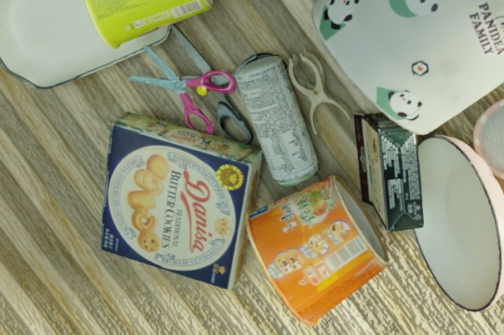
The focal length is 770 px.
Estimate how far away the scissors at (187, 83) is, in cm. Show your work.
Edges: (144, 48), (233, 88)
True size across the line of sight ≈ 11.7 cm
Apparent size = √((233 - 144)² + (88 - 48)²) = 98 px
Distance from the camera = focal length · true size / apparent size = 770 · 11.7 / 98 = 91.9 cm
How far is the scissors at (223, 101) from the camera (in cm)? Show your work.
Edges: (148, 49), (230, 137)
True size across the line of sight ≈ 14.5 cm
Apparent size = √((230 - 148)² + (137 - 49)²) = 120 px
Distance from the camera = focal length · true size / apparent size = 770 · 14.5 / 120 = 93.0 cm
